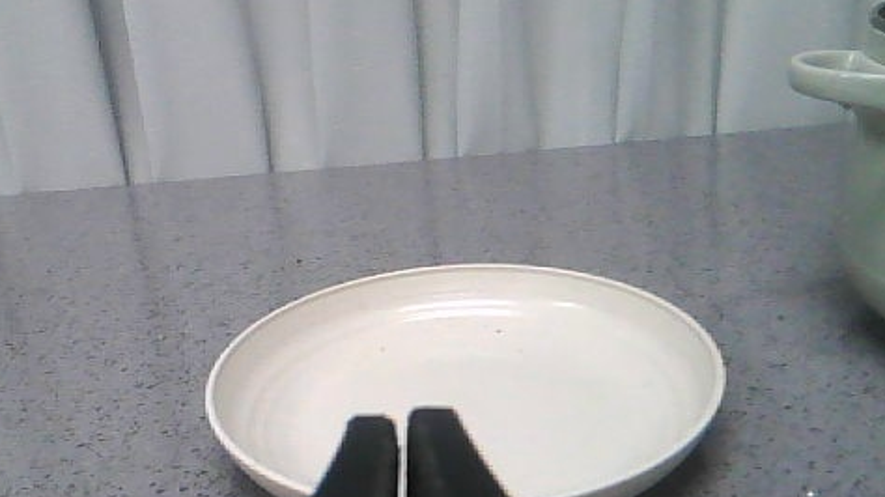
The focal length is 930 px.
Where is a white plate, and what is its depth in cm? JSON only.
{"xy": [465, 382], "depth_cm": 39.2}
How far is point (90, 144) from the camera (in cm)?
76.4
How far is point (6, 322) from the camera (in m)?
0.52
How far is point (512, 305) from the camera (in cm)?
43.9
